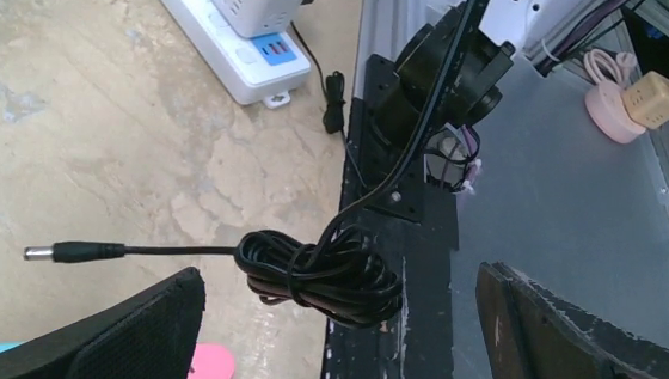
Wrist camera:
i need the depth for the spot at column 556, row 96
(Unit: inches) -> roughly 29.0 inches
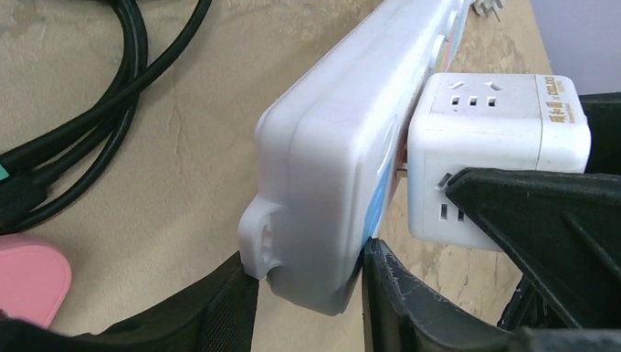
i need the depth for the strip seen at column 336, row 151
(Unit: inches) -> roughly 3.6 inches
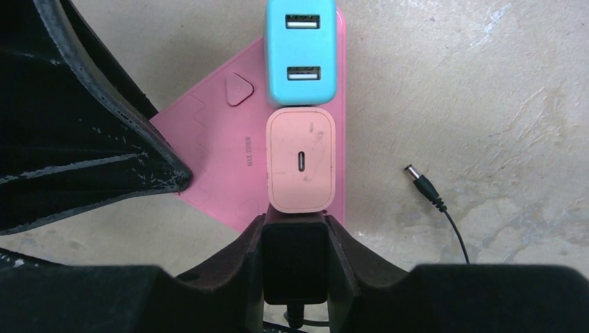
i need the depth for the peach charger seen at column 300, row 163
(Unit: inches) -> roughly 4.7 inches
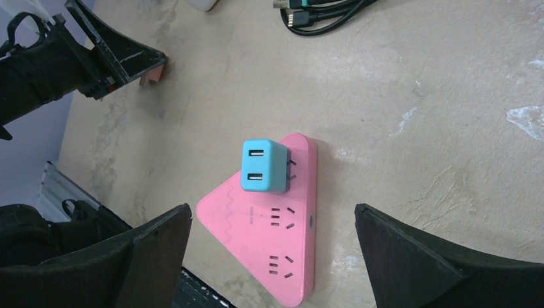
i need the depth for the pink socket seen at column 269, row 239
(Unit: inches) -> roughly 9.8 inches
